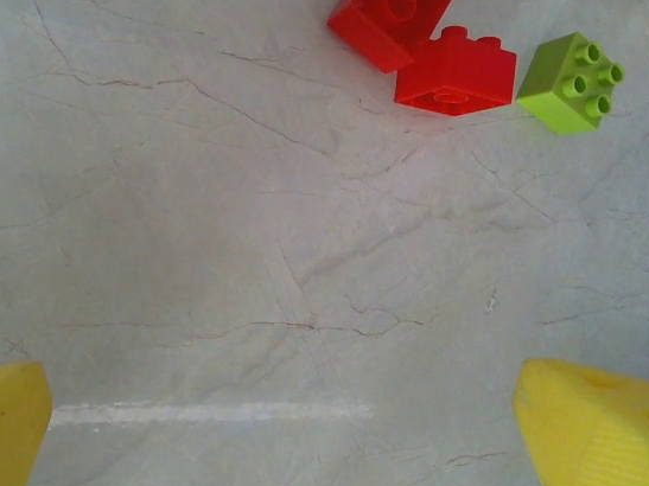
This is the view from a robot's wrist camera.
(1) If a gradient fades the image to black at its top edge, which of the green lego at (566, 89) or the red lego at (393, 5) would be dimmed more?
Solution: the red lego
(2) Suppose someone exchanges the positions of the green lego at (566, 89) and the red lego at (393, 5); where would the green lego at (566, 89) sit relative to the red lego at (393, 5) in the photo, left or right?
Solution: left
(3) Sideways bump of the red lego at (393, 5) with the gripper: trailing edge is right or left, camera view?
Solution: left
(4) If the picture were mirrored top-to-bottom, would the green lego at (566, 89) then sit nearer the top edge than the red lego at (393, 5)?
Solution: yes
